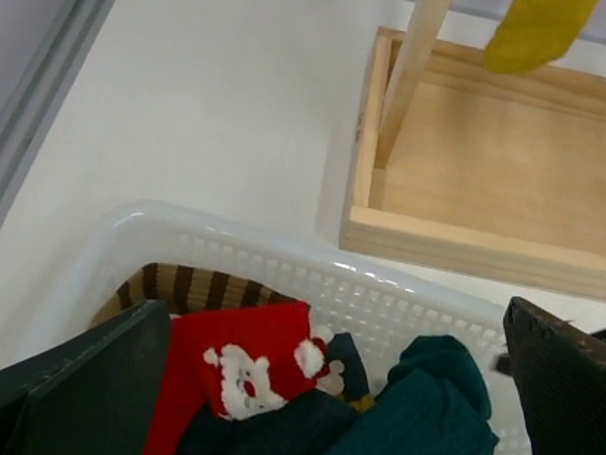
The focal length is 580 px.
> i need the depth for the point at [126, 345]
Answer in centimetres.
12.4 cm
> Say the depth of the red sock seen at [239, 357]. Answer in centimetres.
35.4 cm
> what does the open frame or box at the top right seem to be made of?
light-coloured wood
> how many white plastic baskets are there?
there is one white plastic basket.
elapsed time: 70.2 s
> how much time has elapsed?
70.2 seconds
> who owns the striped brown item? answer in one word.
unknown
